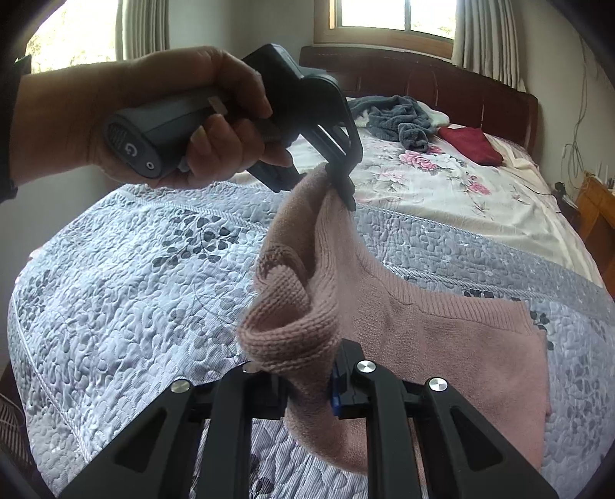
Q: Quick check: how far is the grey-blue towel at [400, 118] from the floral sheet at [442, 184]? Tell me briefly.
A: Close to 49.0 cm.
Q: Quick check: how far is the small pink knitted garment at [442, 338] from the quilt at [135, 287]? Tell me briefly.
A: Close to 46.2 cm.
Q: Quick check: how far is the point at [198, 272] from the dark red cloth at [471, 143]? Tell me briefly.
A: Close to 126.2 cm.
Q: Quick check: how far is the point at [376, 93] from the point at [176, 136]? Tell me briefly.
A: Close to 168.2 cm.
Q: Quick check: how far is the point at [169, 322] from the point at [386, 82]? Tell me briefly.
A: Close to 174.0 cm.
Q: Quick check: how far is the point at [240, 440] from the point at [128, 303]? Tell me briefly.
A: Close to 35.6 cm.
Q: Given the grey-blue towel at [400, 118] and the small pink knitted garment at [442, 338], return the one farther from the camera. Answer in a sentence.
A: The grey-blue towel is farther.
